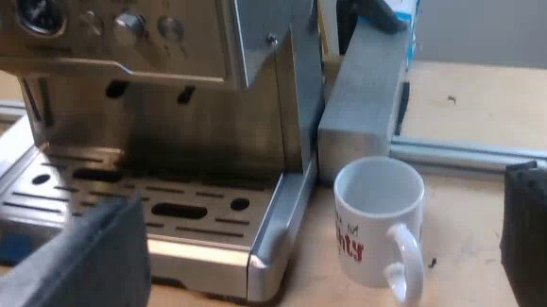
Nudging the mug so it sits further from the image's vertical centre line means moving it which way, right or left?
A. left B. right
B. right
Someone directly in front of the camera, looking back at it, wants to face the mug. Should they turn right or left?
A. right B. left
B. left
